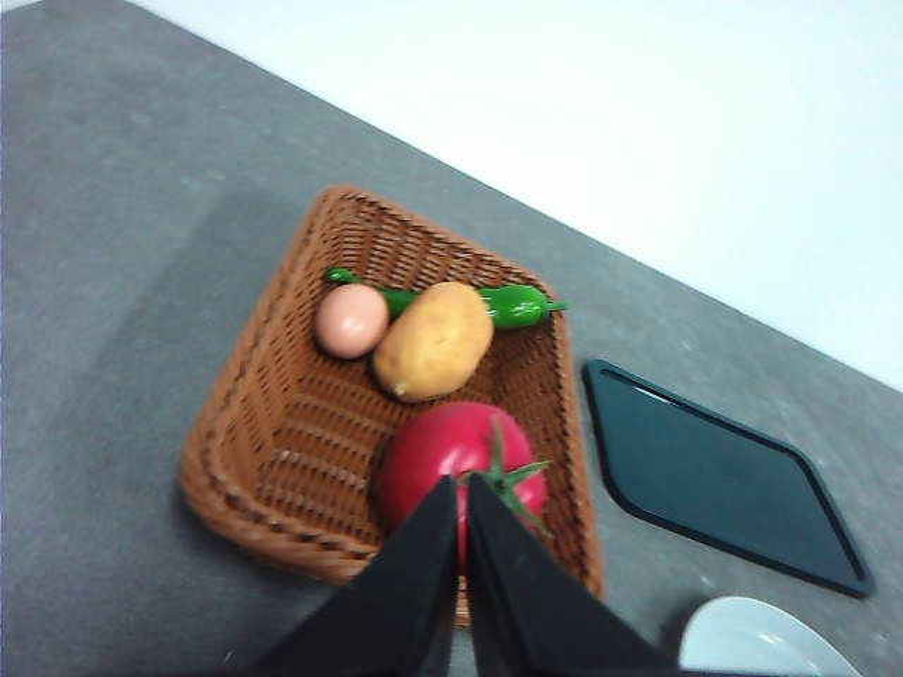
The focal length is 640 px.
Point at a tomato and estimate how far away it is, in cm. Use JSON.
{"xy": [449, 440], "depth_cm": 30.0}
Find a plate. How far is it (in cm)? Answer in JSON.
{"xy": [735, 633], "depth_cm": 41.0}
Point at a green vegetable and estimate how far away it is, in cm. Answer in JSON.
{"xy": [515, 306], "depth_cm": 45.6}
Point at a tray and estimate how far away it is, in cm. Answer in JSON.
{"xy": [297, 423], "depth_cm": 35.0}
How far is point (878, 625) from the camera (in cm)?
50.8
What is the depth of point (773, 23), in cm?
66.9
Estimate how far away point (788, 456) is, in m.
0.636
